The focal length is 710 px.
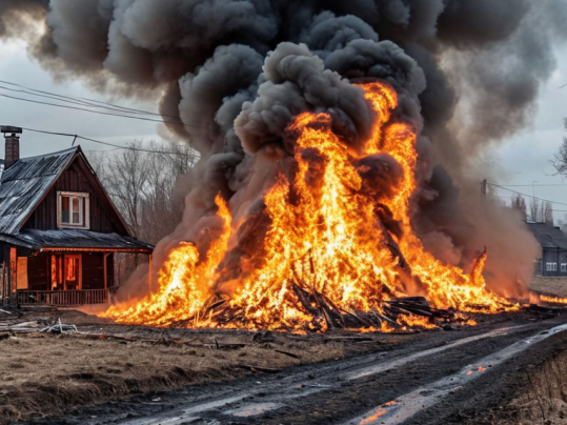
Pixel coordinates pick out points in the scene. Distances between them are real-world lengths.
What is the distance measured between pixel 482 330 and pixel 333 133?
8616mm

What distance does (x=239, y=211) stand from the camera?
2608 cm

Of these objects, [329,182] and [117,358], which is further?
[329,182]

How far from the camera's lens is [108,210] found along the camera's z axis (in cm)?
3516

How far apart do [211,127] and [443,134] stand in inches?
543

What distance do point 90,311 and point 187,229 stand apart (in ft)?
17.0

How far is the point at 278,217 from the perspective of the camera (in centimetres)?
2480

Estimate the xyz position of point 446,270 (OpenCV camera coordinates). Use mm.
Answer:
(6840, 2459, 30504)

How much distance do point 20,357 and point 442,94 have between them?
82.8ft

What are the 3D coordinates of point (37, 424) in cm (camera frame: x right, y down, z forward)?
(-308, 266, 868)

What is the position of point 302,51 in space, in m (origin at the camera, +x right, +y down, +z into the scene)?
(0.67, -5.83, 25.70)

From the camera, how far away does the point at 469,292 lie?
30391 mm

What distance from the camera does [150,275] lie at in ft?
99.1

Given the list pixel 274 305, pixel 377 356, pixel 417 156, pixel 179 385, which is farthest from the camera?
pixel 417 156

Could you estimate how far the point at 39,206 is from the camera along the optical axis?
31773mm

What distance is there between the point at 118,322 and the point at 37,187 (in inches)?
444

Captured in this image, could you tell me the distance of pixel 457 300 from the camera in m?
28.7

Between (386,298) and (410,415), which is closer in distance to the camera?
(410,415)

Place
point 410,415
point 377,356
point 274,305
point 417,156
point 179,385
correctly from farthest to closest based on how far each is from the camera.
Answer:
point 417,156
point 274,305
point 377,356
point 179,385
point 410,415

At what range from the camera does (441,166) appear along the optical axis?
115 ft

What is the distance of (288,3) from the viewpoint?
30726 millimetres

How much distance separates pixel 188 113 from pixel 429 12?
1124 centimetres

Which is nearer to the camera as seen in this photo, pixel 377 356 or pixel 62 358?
pixel 62 358
